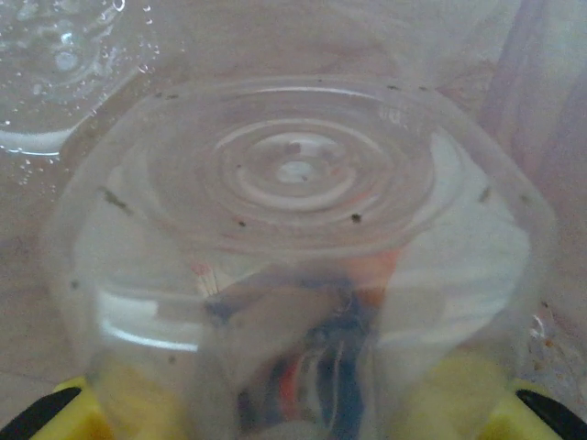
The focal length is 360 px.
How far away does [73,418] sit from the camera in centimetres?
5.7

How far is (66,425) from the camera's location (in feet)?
0.18

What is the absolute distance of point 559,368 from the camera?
0.20 m

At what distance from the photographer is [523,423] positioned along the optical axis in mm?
55

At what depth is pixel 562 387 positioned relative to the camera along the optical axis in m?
0.19

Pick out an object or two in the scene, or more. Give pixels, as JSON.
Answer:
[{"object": "pale pink bag", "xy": [550, 82]}, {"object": "clear bottle", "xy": [293, 211]}]
